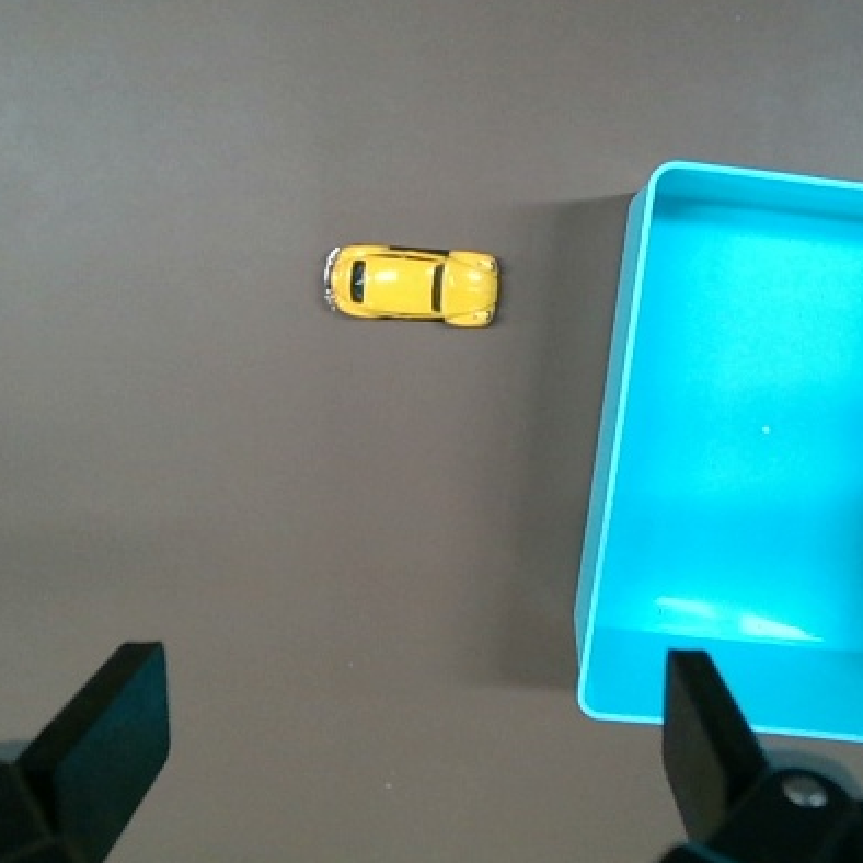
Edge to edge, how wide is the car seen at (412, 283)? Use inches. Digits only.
1.7
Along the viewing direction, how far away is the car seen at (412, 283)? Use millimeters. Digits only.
528
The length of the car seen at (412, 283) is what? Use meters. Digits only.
0.111
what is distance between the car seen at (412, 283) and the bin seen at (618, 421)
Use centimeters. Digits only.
15.5
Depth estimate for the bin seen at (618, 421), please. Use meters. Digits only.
0.469
